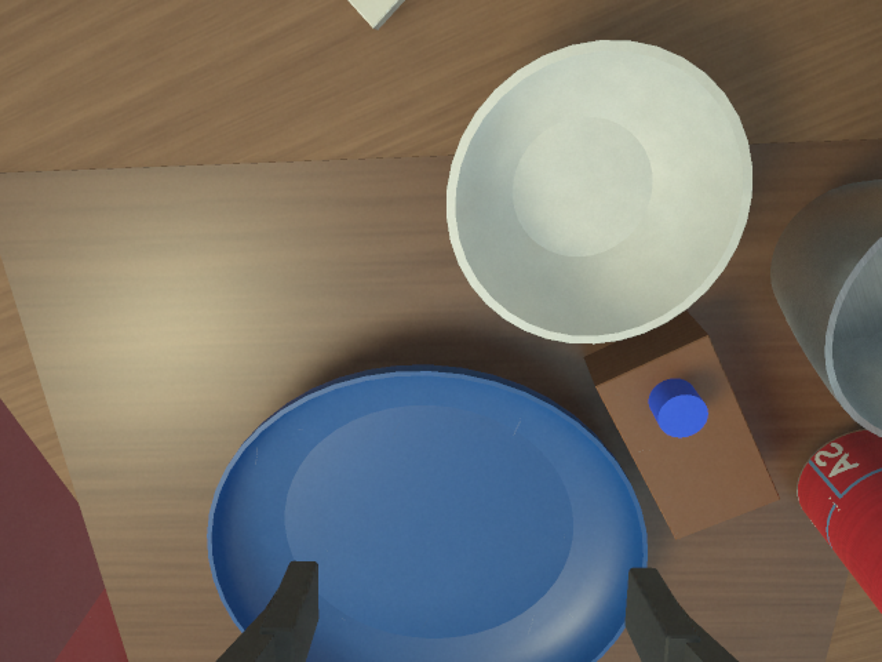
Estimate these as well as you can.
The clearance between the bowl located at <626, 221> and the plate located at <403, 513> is 2.7 cm.
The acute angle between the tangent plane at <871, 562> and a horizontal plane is 90°.
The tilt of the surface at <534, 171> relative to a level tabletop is 0°.
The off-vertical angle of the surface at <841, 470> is 0°.
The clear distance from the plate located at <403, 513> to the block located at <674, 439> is 0.6 cm.
